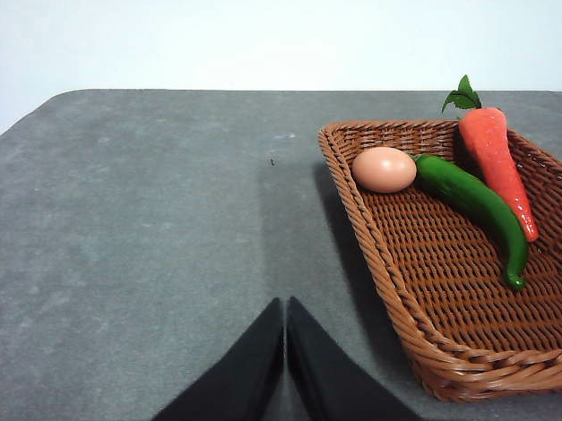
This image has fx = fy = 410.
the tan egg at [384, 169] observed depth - 37.7 cm
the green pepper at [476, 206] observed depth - 34.6 cm
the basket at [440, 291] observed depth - 28.4 cm
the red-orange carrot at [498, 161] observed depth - 36.3 cm
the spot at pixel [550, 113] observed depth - 64.4 cm
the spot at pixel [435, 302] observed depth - 27.6 cm
